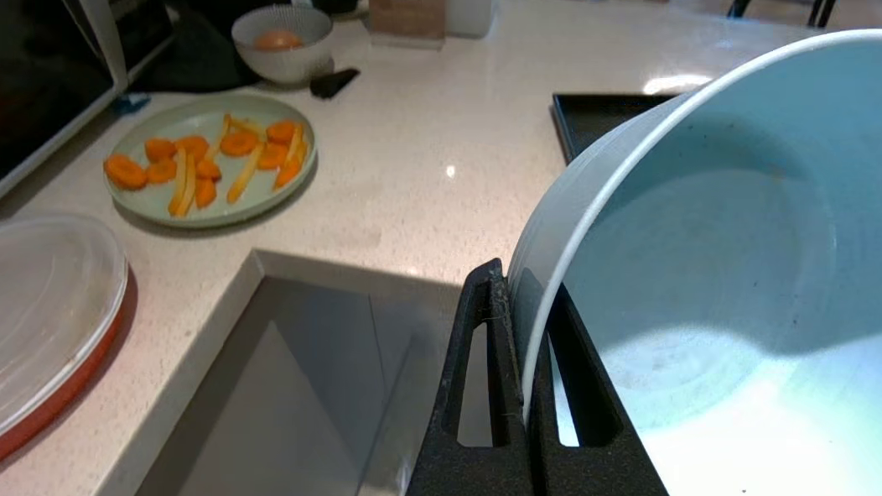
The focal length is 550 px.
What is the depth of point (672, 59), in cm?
72.5
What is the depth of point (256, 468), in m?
0.61
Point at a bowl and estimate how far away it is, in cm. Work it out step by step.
Position in the image: (291, 65)
Opposite edges: (235, 44), (328, 44)
Size in the image = 328 - 235 = 93 px
Actual size ≈ 10.0 cm
Distance from the camera = focal length * actual size / size in the image = 550 * 10.0 / 93 = 59.1 cm
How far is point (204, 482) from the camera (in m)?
0.51
